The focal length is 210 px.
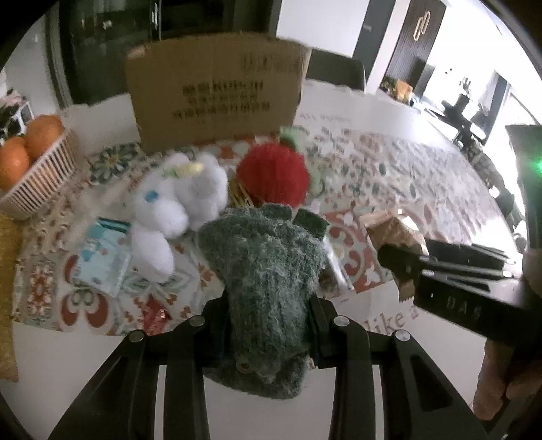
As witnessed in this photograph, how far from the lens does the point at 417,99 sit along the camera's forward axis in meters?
1.943

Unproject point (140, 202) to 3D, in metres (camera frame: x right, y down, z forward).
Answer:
(-0.105, -0.022, 0.146)

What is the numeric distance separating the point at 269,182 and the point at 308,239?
0.103m

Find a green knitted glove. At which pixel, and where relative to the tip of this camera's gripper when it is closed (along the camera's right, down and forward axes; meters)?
[268, 271], offset (0.000, -0.017, -0.042)

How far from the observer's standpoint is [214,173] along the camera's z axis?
0.514ft

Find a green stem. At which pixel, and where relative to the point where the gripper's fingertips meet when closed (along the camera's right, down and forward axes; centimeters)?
[291, 136], offset (2.4, -13.6, 7.8)

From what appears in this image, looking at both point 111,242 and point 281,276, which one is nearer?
point 281,276

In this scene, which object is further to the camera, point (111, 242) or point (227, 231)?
point (111, 242)

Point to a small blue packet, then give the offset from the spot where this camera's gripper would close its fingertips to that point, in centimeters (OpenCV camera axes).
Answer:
[105,257], offset (-14.8, -1.0, 1.5)

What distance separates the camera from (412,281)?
11.7cm

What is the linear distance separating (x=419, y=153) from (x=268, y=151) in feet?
1.417

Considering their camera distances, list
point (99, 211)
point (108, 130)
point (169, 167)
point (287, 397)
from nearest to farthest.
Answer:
point (287, 397), point (169, 167), point (99, 211), point (108, 130)

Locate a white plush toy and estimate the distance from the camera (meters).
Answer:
(176,203), 0.157 meters

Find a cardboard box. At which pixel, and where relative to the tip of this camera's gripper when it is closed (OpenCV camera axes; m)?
(213, 91), offset (-0.068, -0.208, 0.082)

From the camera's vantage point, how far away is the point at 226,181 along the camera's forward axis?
0.555ft

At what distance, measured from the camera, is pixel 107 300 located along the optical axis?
0.495 feet

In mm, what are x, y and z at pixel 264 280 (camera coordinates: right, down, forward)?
(-2, 21, 85)

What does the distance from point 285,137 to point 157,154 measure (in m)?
0.187

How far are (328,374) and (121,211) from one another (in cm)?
28.0

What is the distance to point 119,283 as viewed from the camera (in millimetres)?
155

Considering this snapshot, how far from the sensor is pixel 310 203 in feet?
0.795

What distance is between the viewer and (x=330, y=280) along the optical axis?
7.30 inches
